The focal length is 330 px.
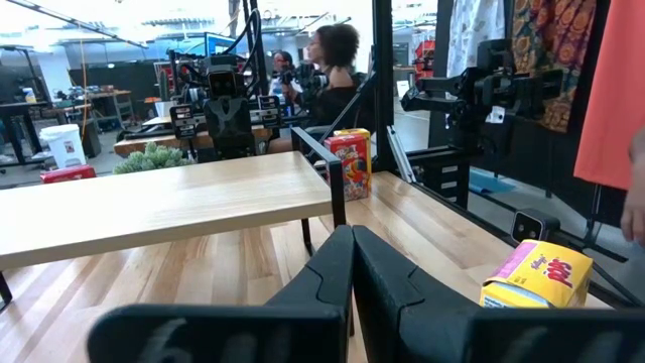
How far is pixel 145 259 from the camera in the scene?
0.501 metres

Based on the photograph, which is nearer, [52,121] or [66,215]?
[66,215]

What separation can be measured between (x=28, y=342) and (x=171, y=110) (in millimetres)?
367

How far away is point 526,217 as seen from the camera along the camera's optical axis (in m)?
0.424

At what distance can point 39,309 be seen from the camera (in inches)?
15.86

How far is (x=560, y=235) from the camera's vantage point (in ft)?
1.311

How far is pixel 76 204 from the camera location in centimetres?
31.7

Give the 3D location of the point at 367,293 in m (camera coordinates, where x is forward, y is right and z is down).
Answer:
(0.080, 0.011, 0.027)

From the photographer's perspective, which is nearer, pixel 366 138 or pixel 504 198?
pixel 366 138

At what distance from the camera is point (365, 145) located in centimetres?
62.9

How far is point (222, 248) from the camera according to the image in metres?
0.512

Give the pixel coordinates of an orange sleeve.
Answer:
(615,91)

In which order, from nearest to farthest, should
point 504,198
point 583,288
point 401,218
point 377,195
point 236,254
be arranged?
1. point 583,288
2. point 236,254
3. point 401,218
4. point 377,195
5. point 504,198

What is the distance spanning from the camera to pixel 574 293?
7.32 inches

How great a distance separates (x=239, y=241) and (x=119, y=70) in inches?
174.92

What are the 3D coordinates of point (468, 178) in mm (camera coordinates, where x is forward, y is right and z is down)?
(864, 381, -14)

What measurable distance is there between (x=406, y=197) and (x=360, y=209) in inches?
4.12

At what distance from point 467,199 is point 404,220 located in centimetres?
41.2
